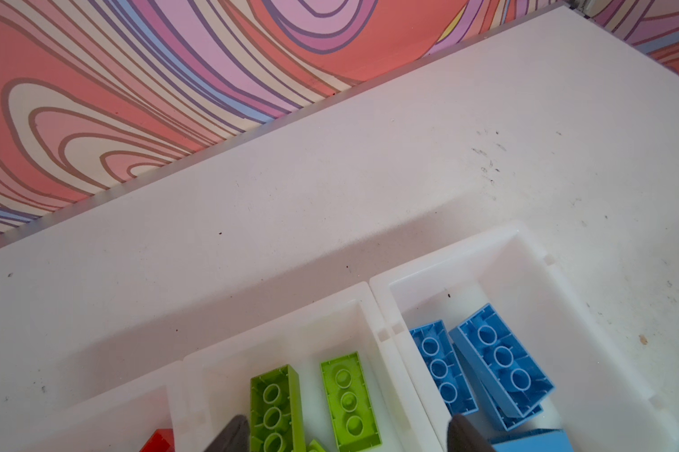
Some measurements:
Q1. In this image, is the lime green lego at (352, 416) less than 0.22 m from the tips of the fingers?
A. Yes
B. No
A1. A. Yes

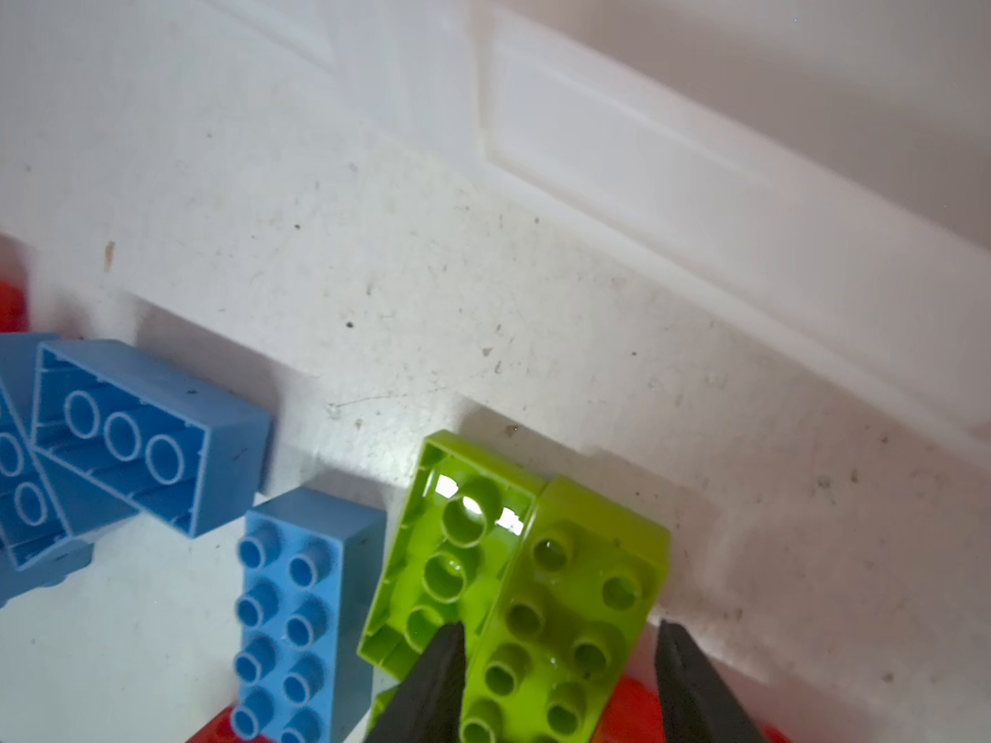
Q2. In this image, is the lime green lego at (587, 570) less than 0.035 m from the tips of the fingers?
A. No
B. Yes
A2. B. Yes

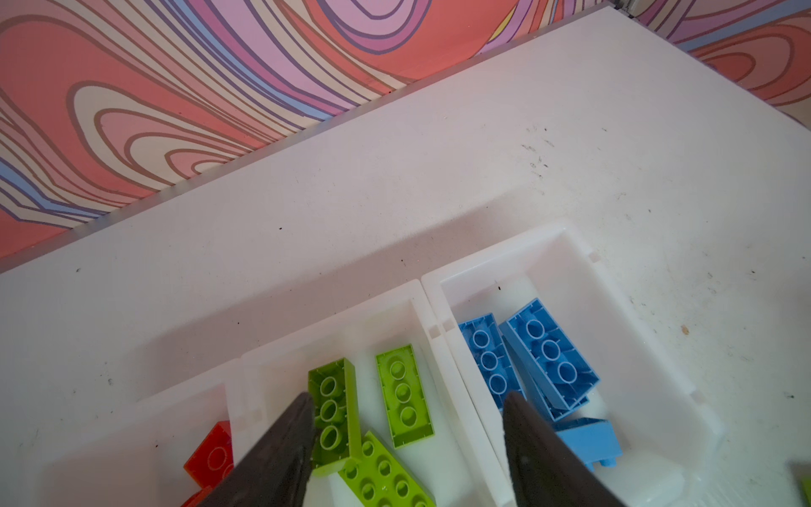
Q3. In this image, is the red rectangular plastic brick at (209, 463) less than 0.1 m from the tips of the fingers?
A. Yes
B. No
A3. B. No

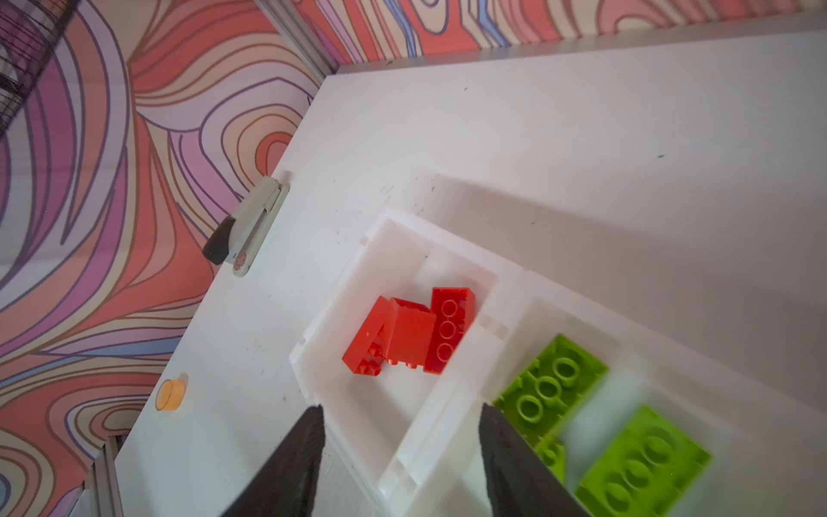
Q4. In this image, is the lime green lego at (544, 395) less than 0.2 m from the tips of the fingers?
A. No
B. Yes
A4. B. Yes

